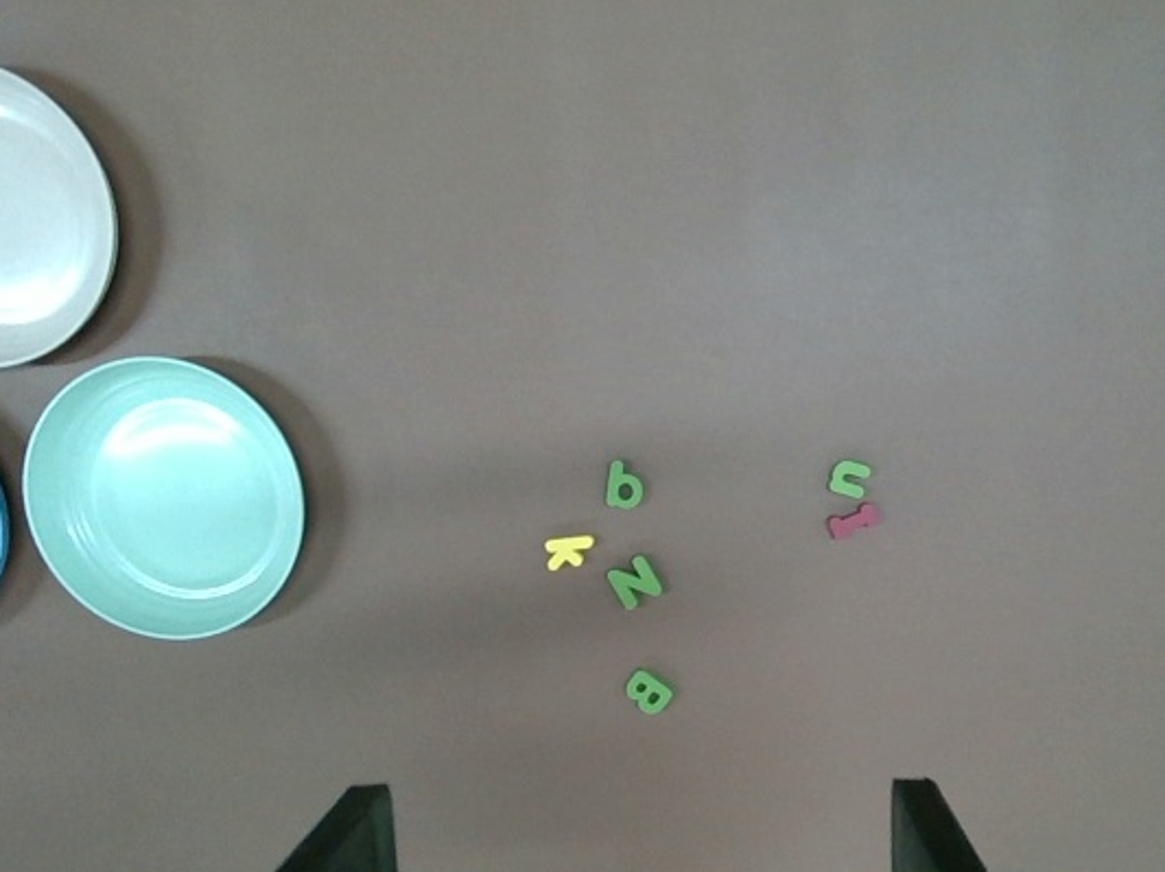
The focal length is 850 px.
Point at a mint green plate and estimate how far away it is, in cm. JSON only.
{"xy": [162, 484], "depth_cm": 60.0}
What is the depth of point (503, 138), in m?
0.557
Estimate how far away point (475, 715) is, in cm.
62.2
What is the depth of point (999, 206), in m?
0.550
